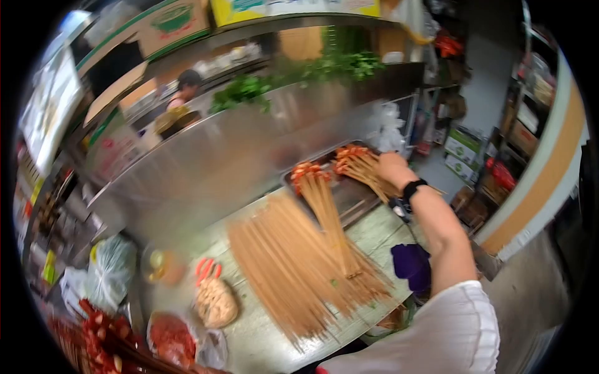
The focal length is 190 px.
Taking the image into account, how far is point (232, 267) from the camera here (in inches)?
19.91

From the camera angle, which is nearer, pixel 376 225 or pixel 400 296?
pixel 400 296

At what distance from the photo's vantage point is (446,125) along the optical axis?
1.693 metres

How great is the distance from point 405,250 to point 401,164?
224mm

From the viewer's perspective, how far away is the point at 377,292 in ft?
1.335

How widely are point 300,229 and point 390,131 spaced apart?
626 millimetres

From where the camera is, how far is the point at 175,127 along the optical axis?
0.471 m

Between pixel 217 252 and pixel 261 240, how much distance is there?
157 mm

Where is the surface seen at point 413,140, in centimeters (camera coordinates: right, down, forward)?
(83.3, -37.0, 124.0)

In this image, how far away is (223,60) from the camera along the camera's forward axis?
1626 mm

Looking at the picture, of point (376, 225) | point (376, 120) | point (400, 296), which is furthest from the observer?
point (376, 120)

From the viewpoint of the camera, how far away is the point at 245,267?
1.648ft

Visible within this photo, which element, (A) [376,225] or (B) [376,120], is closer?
(A) [376,225]

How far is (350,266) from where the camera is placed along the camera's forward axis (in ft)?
1.263

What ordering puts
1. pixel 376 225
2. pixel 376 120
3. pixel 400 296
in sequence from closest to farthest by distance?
pixel 400 296 < pixel 376 225 < pixel 376 120

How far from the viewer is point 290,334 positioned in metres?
0.365

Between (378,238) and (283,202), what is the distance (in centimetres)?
31.1

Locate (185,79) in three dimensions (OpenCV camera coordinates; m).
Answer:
(-0.943, -0.878, 1.119)

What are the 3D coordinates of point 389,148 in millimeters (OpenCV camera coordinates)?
(422, -200, 854)

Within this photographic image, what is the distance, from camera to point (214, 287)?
44.6 cm

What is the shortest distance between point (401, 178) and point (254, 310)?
0.492 metres

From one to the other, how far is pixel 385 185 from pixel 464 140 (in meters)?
1.799
